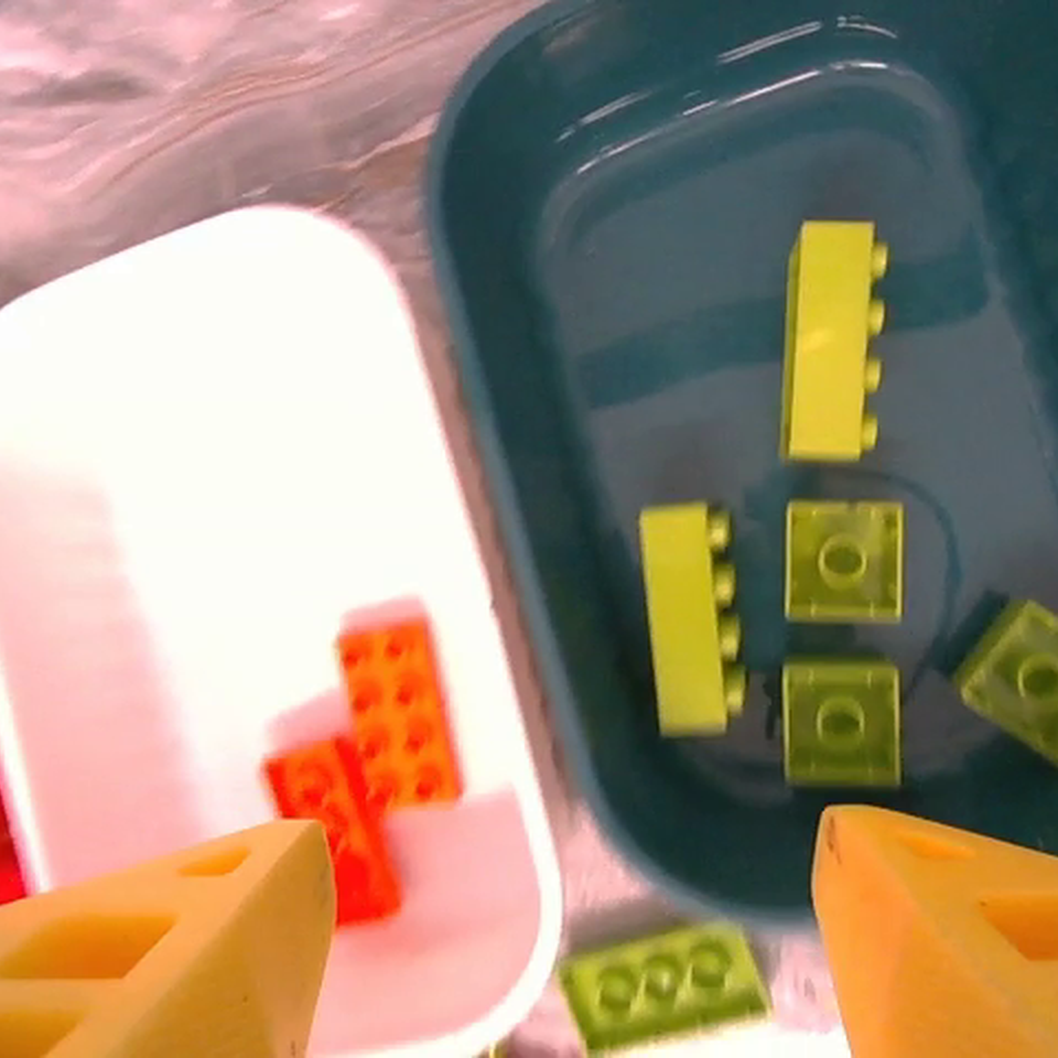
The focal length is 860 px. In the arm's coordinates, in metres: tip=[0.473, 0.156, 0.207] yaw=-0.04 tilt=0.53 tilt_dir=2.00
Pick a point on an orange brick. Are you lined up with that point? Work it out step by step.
Orange brick: at (391, 662)
Where the gripper would land: (709, 666)
Gap right in the picture ~ -0.108 m
Gap up in the picture ~ -0.003 m
Picture right, in the arm's axes = (cos(yaw), sin(yaw)) = (cos(-0.04), sin(-0.04)) = (0.999, -0.040)
Picture up, in the arm's axes = (-sin(yaw), cos(yaw)) = (0.040, 0.999)
Move = gap right * picture right + gap up * picture up = -0.108 * (0.999, -0.040) + (-0.003) * (0.040, 0.999) = (-0.108, 0.001) m
New position = tip + move = (0.473, 0.156) + (-0.108, 0.001) = (0.365, 0.157) m
Distance to move = sqrt((-0.108)**2 + 0.001**2) = 0.108 m
Lined up (within 0.02 m)? 0.108 >= 0.02, so no
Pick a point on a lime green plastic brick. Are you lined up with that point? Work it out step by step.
Lime green plastic brick: at (1037, 677)
Where the gripper would land: (709, 666)
Gap right in the picture ~ 0.088 m
Gap up in the picture ~ -0.004 m
Picture right, in the arm's axes = (cos(yaw), sin(yaw)) = (cos(-0.04), sin(-0.04)) = (0.999, -0.040)
Picture up, in the arm's axes = (-sin(yaw), cos(yaw)) = (0.040, 0.999)
Move = gap right * picture right + gap up * picture up = 0.088 * (0.999, -0.040) + (-0.004) * (0.040, 0.999) = (0.088, -0.008) m
New position = tip + move = (0.473, 0.156) + (0.088, -0.008) = (0.561, 0.148) m
Distance to move = sqrt(0.088**2 + (-0.008)**2) = 0.088 m
Lined up (within 0.02 m)? 0.088 >= 0.02, so no
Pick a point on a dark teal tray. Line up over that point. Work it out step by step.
Dark teal tray: at (635, 153)
Where the gripper would land: (709, 666)
Gap right in the picture ~ -0.020 m
Gap up in the picture ~ 0.158 m
Picture right, in the arm's axes = (cos(yaw), sin(yaw)) = (cos(-0.04), sin(-0.04)) = (0.999, -0.040)
Picture up, in the arm's axes = (-sin(yaw), cos(yaw)) = (0.040, 0.999)
Move = gap right * picture right + gap up * picture up = -0.020 * (0.999, -0.040) + 0.158 * (0.040, 0.999) = (-0.014, 0.159) m
New position = tip + move = (0.473, 0.156) + (-0.014, 0.159) = (0.459, 0.315) m
Distance to move = sqrt((-0.014)**2 + 0.159**2) = 0.160 m
Lined up to begin with (within 0.02 m)? 0.160 >= 0.02, so no
